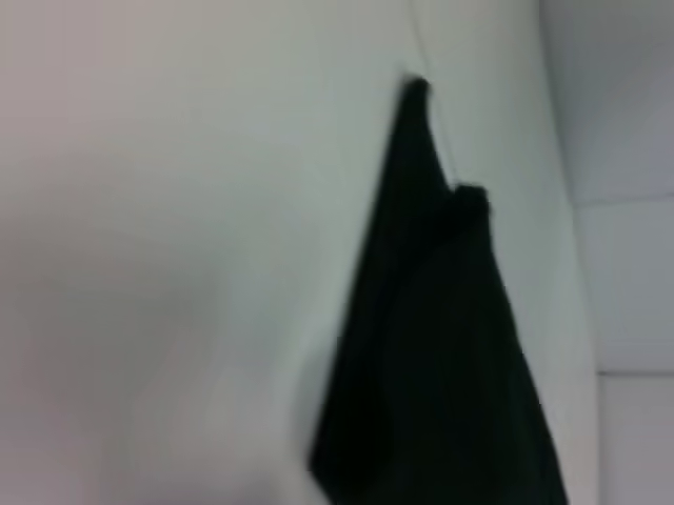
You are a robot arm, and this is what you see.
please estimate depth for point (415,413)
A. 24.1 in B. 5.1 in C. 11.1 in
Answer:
C. 11.1 in
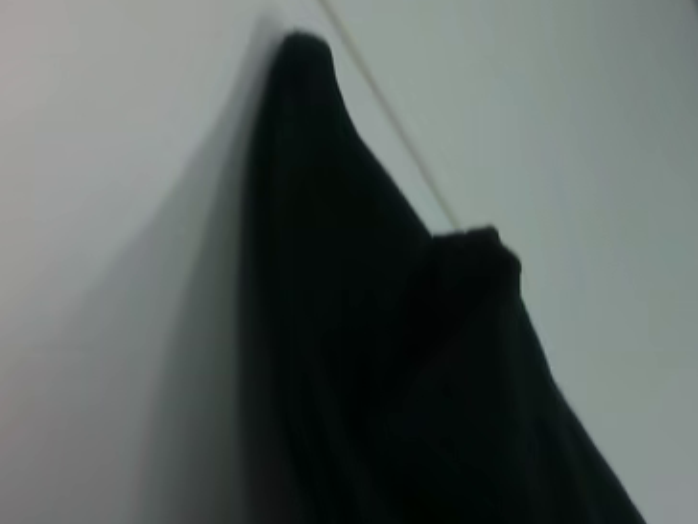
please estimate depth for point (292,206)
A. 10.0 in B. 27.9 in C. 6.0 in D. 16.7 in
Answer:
A. 10.0 in
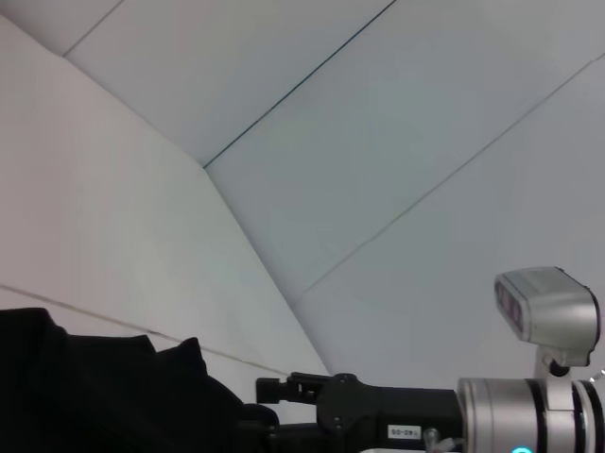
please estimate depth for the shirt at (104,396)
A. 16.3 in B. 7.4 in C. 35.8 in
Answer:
A. 16.3 in
